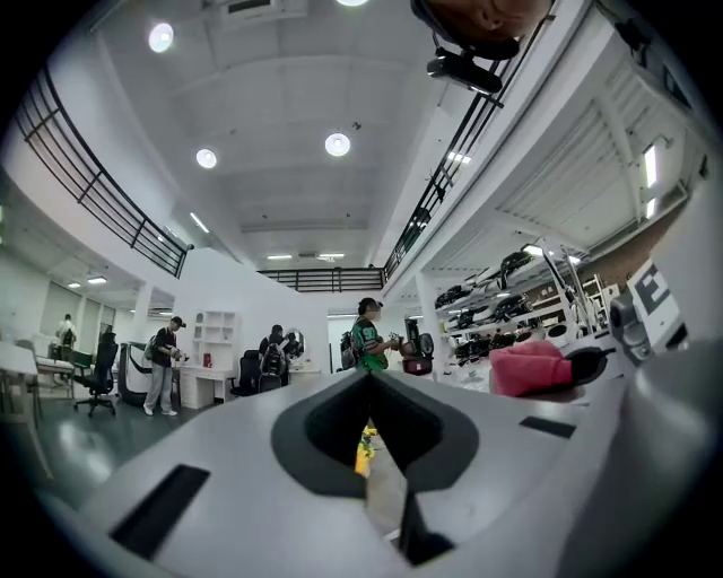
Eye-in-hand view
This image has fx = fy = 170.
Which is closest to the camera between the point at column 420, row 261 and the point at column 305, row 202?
The point at column 420, row 261.
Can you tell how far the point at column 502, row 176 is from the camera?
Approximately 1.26 meters.
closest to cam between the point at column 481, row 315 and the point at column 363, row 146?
The point at column 481, row 315.
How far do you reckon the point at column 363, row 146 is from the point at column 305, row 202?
Approximately 2.53 meters.
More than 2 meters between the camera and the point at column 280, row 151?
Yes.
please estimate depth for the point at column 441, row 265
Approximately 3.41 meters.
